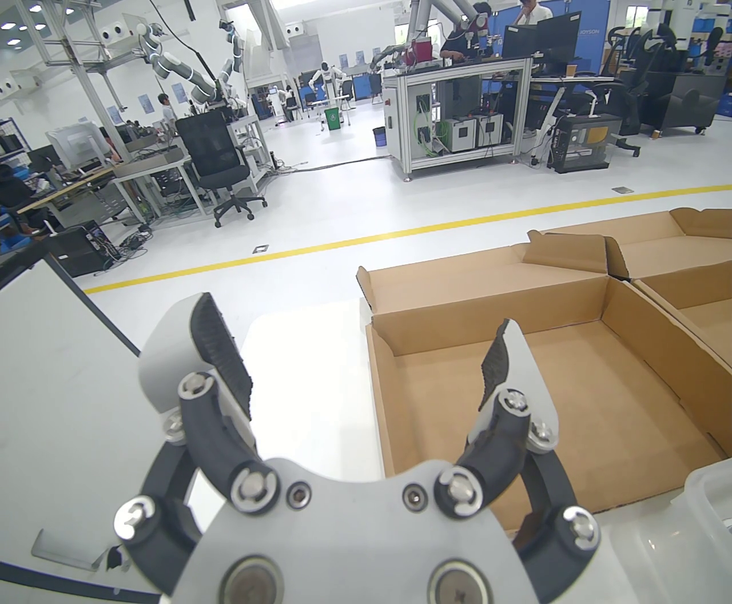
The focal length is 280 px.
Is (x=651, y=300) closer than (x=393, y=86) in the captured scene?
Yes

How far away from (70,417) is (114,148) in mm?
4304

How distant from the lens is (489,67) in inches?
90.14

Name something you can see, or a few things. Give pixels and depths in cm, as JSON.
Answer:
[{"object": "monitors", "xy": [549, 38], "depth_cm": 212.7}, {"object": "blue wall panel", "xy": [589, 33], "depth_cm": 199.3}]

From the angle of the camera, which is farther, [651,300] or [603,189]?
[603,189]

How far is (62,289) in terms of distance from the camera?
42.3cm

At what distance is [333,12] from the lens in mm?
4358

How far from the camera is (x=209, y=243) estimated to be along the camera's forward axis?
258.3 centimetres

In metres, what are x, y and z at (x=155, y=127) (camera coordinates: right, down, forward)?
(-2.694, -2.384, 3.460)

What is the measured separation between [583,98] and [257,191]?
3.488 m

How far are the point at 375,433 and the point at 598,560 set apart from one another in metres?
0.216

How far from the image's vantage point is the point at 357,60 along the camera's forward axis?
482.3cm

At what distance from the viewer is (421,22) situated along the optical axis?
2410mm

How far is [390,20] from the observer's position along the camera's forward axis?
4.251 m

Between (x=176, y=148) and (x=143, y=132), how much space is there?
4.026 feet

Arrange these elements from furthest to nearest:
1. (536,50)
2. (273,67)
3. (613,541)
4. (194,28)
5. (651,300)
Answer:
(273,67), (194,28), (536,50), (651,300), (613,541)

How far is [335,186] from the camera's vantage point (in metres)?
3.078

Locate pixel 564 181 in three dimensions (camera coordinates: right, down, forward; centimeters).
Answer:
(179.4, -107.1, 226.8)
